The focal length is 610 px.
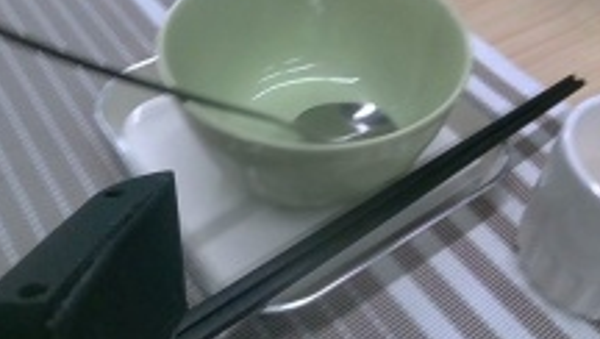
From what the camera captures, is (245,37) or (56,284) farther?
(245,37)

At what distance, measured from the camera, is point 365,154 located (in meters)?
0.205

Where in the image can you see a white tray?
(179, 168)

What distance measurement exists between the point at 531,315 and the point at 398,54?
0.130 metres

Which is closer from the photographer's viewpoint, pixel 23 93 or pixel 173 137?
pixel 173 137

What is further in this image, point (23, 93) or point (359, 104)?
point (23, 93)

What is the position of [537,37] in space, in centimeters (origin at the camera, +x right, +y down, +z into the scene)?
(14.3, -8.0, 35.1)

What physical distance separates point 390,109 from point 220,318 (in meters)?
0.131

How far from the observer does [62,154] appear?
28.6cm

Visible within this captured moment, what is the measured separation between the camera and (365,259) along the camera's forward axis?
24.9cm

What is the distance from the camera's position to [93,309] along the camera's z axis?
7.1 centimetres

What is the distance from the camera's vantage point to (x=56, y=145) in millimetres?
289

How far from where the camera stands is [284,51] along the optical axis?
0.959ft

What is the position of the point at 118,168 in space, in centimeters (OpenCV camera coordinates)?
(-8.2, -0.1, 28.1)

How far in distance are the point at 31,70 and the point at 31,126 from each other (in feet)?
0.136

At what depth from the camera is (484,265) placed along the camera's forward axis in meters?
0.248

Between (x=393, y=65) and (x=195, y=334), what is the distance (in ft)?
0.503

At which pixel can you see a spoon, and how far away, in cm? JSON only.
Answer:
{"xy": [340, 120], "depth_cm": 26.3}

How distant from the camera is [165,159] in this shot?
0.283m
